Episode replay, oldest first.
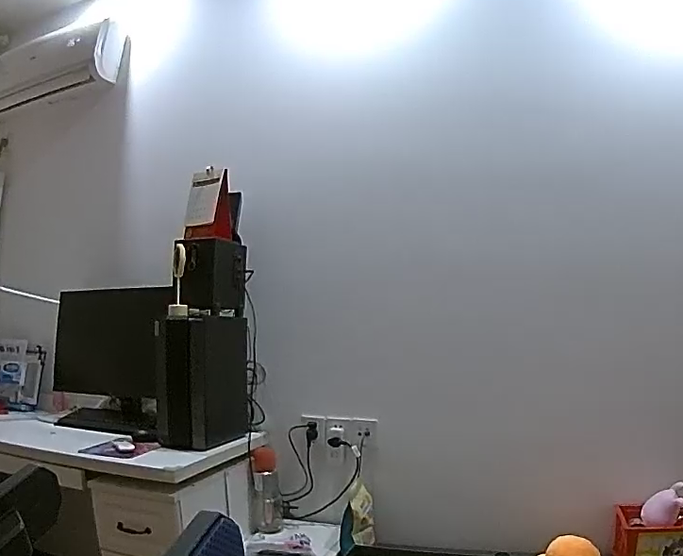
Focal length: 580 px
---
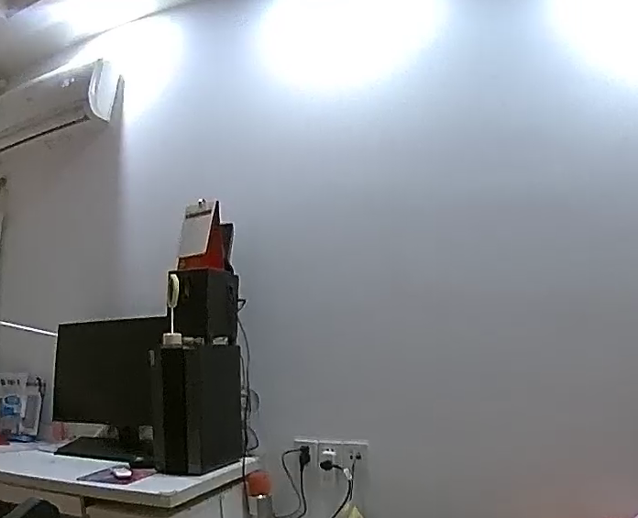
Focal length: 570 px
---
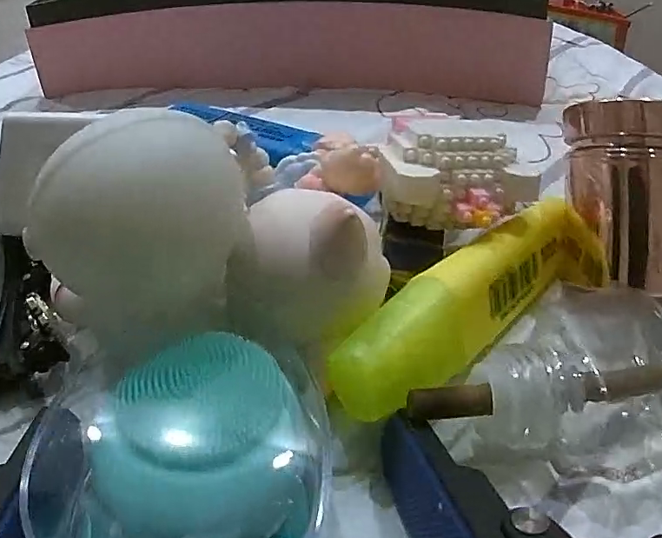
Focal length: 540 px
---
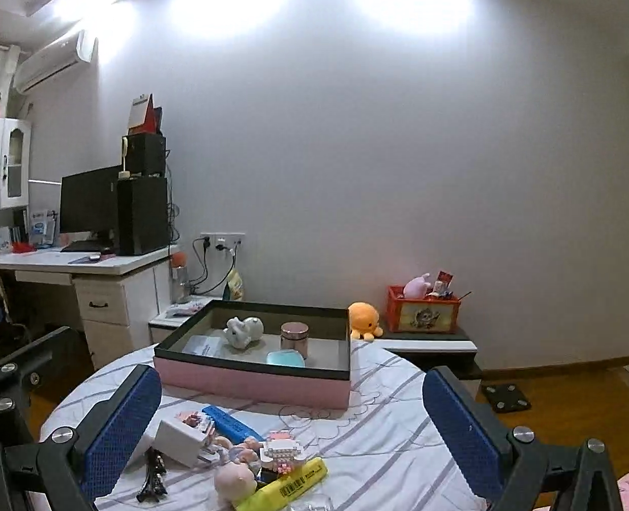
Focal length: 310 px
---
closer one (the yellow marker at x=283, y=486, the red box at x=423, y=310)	The yellow marker.
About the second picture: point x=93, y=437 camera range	1.93 m.
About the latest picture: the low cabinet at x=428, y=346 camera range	1.20 m.
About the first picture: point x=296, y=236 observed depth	1.83 m.
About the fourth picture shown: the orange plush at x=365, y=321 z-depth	1.26 m.
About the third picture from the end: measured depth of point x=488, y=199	1.66 m.
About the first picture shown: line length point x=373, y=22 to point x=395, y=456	1.41 m.
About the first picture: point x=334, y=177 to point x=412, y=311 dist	0.49 m.
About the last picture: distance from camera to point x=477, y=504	0.20 m.
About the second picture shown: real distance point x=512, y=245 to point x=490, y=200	0.16 m.
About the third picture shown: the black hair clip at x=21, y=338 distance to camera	0.12 m.
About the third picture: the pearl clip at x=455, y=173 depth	0.12 m.
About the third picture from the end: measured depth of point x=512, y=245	1.61 m.
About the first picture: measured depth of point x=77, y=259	2.14 m.
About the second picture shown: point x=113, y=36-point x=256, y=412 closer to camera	Point x=256, y=412.
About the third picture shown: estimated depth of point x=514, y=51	0.22 m.
